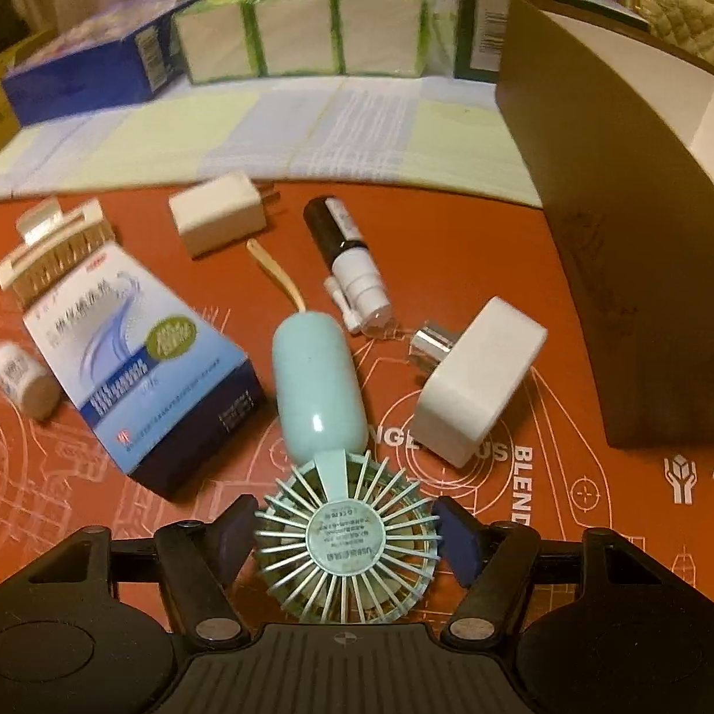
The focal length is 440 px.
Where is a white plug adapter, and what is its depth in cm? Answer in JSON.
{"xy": [476, 374], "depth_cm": 14.1}
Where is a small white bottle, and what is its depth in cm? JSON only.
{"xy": [22, 377], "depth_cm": 17.2}
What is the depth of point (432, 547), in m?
0.12
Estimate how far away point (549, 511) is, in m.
0.16
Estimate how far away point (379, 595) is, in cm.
12.0
